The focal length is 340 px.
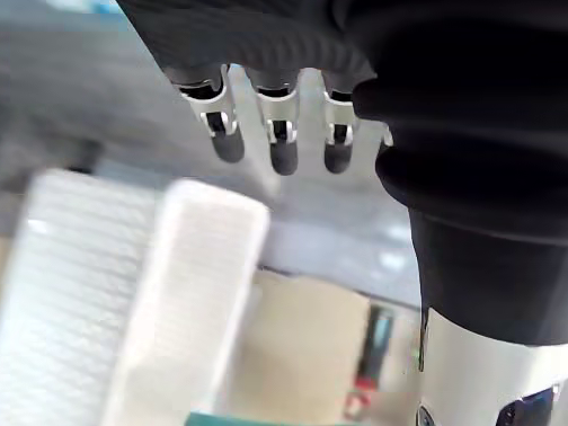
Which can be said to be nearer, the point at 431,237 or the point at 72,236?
the point at 431,237

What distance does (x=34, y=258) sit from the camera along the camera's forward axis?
10.97 inches

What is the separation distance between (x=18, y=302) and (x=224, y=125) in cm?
23.9

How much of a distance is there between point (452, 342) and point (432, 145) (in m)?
0.054

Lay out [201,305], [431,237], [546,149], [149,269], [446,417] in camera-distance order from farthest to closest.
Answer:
[201,305] → [149,269] → [446,417] → [431,237] → [546,149]

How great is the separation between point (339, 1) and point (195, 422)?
353mm

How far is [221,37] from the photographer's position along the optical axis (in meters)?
0.094

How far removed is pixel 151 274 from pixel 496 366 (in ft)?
0.751

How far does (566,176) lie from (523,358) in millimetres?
47

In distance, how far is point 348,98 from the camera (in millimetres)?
131

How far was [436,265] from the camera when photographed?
0.258ft

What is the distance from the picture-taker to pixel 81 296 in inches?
10.46

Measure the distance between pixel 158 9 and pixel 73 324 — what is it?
0.259m

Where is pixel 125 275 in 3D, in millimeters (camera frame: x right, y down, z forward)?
(-117, 47, 259)

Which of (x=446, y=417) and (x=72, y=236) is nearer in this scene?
(x=446, y=417)

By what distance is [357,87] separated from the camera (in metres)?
0.074

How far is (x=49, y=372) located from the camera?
0.873ft

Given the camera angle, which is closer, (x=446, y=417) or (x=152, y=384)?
(x=446, y=417)

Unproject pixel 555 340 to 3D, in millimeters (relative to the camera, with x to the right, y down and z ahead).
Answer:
(62, 29, 72)

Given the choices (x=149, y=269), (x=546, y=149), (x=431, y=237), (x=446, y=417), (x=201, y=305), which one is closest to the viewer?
(x=546, y=149)

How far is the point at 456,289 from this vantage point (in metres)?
0.077

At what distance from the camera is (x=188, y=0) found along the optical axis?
80mm

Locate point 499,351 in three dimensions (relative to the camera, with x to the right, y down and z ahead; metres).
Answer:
(0.052, 0.033, 0.077)
